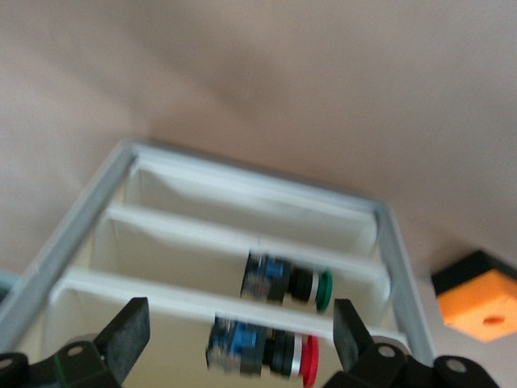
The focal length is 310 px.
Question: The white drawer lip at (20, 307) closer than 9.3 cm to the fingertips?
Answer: no

